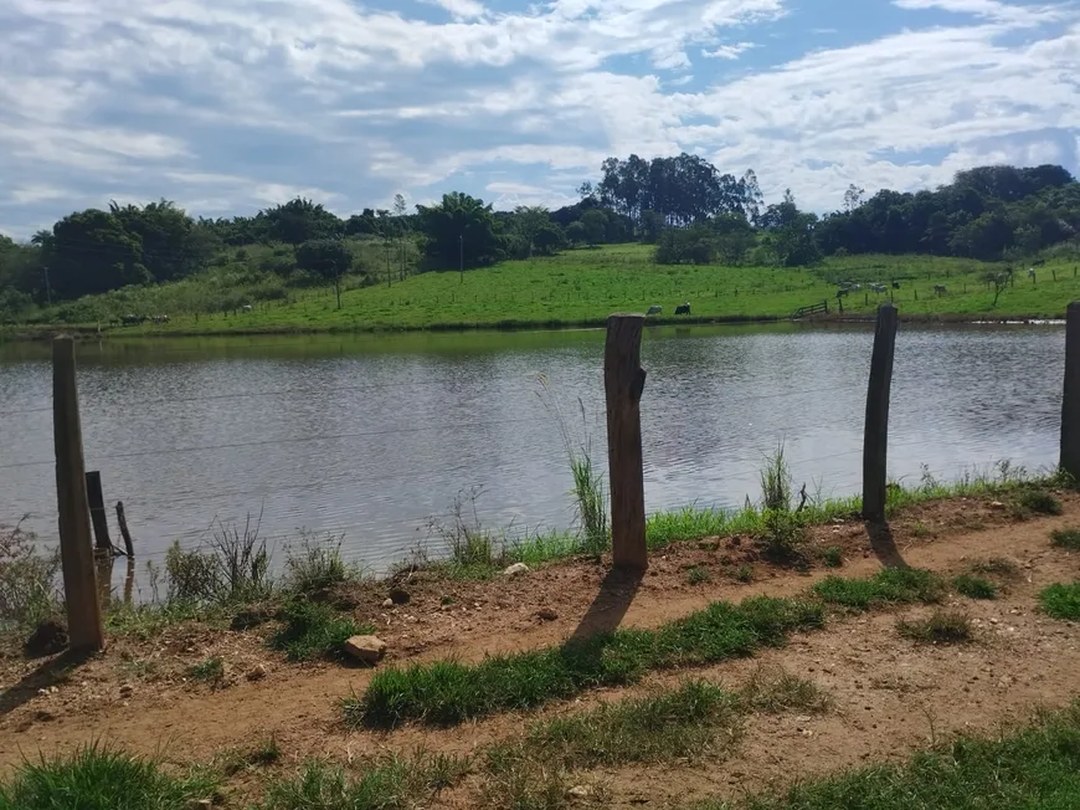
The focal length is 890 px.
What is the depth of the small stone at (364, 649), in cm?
546.9
